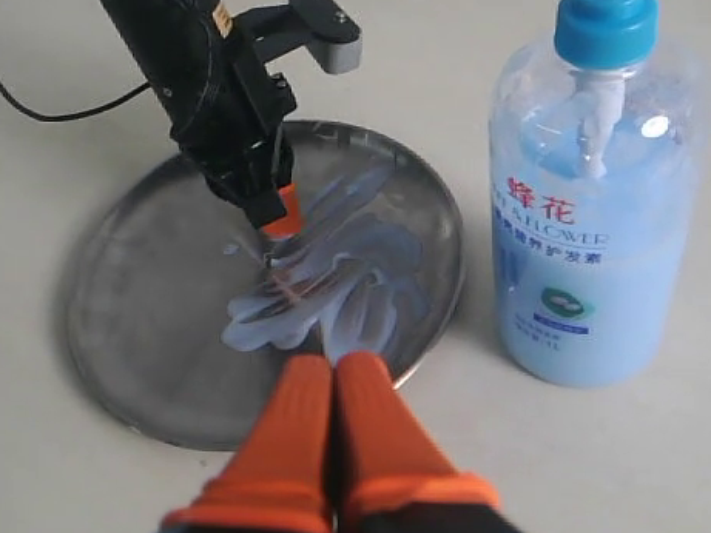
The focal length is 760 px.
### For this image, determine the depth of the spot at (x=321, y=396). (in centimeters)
10.3 cm

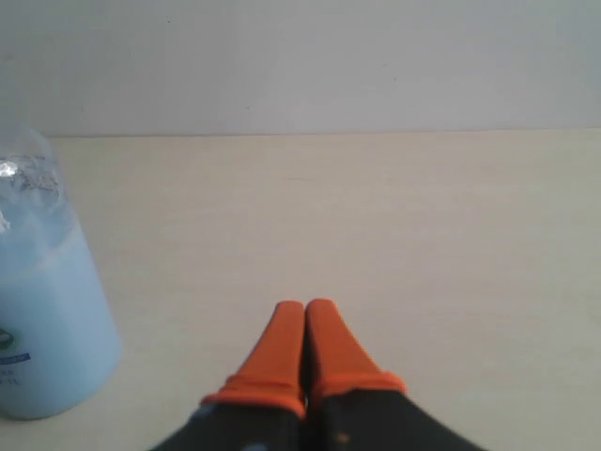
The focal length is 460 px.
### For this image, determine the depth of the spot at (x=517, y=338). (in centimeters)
35.6 cm

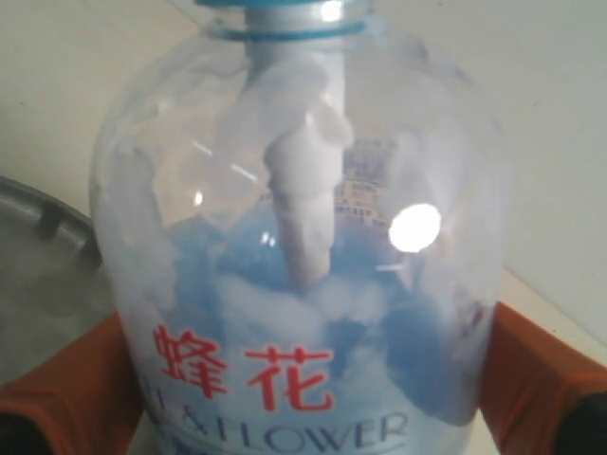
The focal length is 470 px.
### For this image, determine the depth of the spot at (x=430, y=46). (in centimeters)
36.1 cm

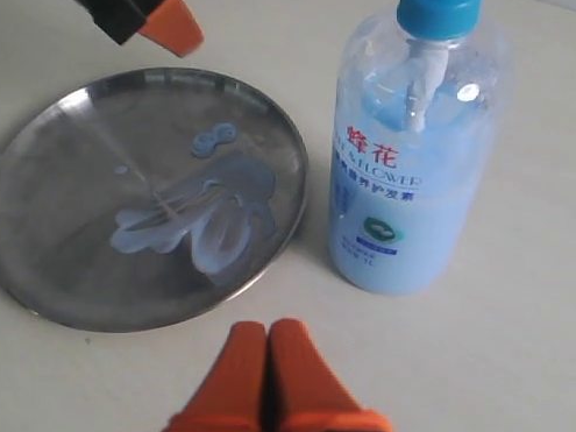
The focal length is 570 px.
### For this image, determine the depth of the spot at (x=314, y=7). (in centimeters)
60.4 cm

